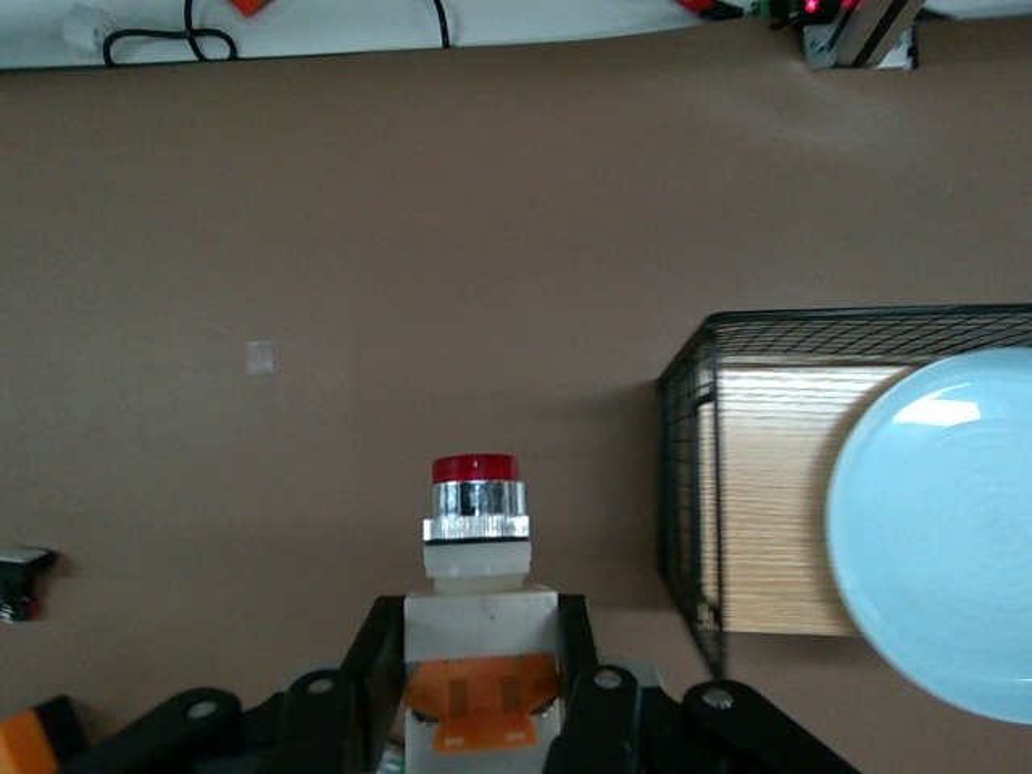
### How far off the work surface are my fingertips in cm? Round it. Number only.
35

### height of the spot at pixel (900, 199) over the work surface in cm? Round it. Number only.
0

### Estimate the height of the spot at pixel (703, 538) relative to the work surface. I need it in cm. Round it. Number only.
18

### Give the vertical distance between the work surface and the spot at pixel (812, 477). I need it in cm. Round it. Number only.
16

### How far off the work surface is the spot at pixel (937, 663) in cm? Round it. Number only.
18

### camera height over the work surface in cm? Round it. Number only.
52

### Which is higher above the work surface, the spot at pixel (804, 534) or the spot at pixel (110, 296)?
spot at pixel (804, 534)

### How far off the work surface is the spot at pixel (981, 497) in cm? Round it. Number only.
17

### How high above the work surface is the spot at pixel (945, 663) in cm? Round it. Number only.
18

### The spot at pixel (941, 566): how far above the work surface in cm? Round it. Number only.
17

